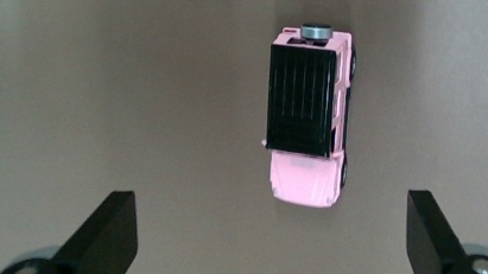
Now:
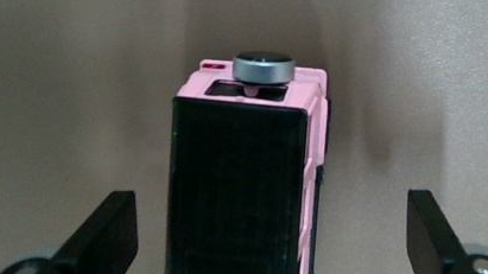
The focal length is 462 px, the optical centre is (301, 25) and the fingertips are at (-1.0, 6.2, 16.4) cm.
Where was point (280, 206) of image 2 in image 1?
[322, 97]
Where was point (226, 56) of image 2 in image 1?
[296, 25]
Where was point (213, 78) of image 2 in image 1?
[290, 36]
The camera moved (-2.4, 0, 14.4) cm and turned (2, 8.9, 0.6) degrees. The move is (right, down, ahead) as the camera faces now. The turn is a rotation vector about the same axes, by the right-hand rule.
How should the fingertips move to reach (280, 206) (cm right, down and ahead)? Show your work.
In image 1: (322, 97)
Lens distortion: small
Without the rotation = (322, 97) rotated by (-2, -8.9, -0.6) degrees = (251, 114)
Parallax in y = 114 - 206 = -92 px
Pixels from centre = 114 - 25 = 89 px
Depth = (focal length · move down - pixels from centre · move ahead) / parallax = (462 · 0 - 89 · 14.4) / (-92) = (0 - 1281.6) / (-92) = -1281.6 / (-92) = 13.9 cm
Right of the camera = (x - centre x) · depth / focal length = (280 - 301) · 13.9 / 462 = -0.6 cm
Down from the camera = (y - centre y) · depth / focal length = (206 - 25) · 13.9 / 462 = 5.4 cm
Offset = (right, down, depth) - fingertips = (-0.6, 5.4, 13.9) - (-1.0, 6.2, 16.4) = (0.4, -0.8, -2.5) cm
Between the fingers? yes
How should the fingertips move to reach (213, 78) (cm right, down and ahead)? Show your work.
In image 1: (290, 36)
Lens distortion: small
Without the rotation = (290, 36) rotated by (-2, -8.9, -0.6) degrees = (217, 53)
Parallax in y = 53 - 78 = -25 px
Pixels from centre = 53 - 25 = 28 px
Depth = (focal length · move down - pixels from centre · move ahead) / parallax = (462 · 0 - 28 · 14.4) / (-25) = (0 - 403.2) / (-25) = -403.2 / (-25) = 16.1 cm
Right of the camera = (x - centre x) · depth / focal length = (213 - 301) · 16.1 / 462 = -3.1 cm
Down from the camera = (y - centre y) · depth / focal length = (78 - 25) · 16.1 / 462 = 1.8 cm
Offset = (right, down, depth) - fingertips = (-3.1, 1.8, 16.1) - (-1.0, 6.2, 16.4) = (-2.1, -4.4, -0.3) cm
Between the fingers? no
